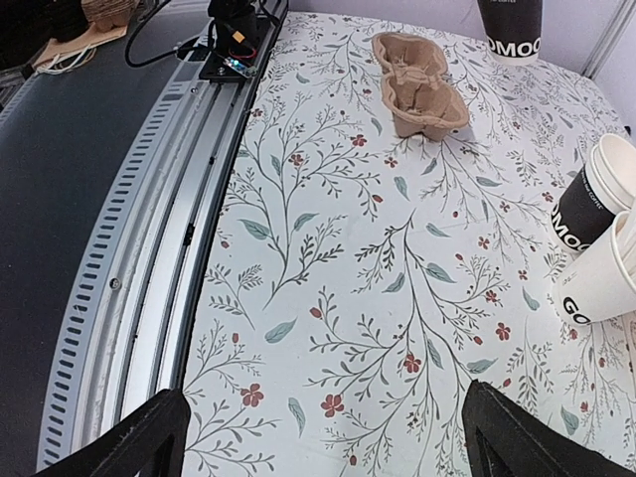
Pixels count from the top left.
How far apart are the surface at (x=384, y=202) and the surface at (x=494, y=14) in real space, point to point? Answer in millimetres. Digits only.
241
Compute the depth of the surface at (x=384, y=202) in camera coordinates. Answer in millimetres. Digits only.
335
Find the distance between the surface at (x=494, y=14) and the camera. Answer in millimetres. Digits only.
271
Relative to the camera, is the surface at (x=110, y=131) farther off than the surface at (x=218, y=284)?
yes
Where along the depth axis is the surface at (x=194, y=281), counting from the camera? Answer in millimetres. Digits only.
285
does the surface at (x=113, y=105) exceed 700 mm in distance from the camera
no
